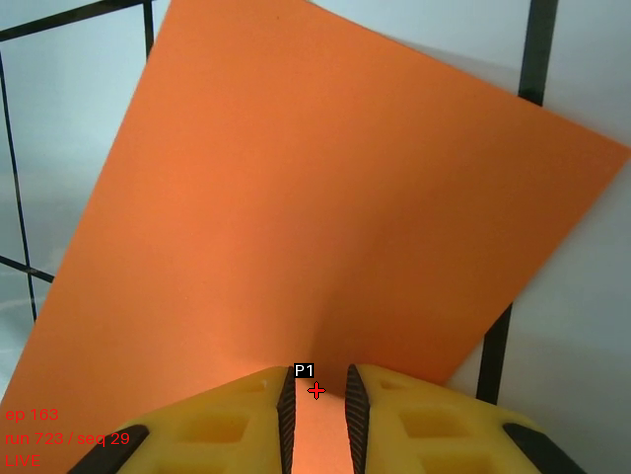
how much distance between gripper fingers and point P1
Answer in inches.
~0.3 in
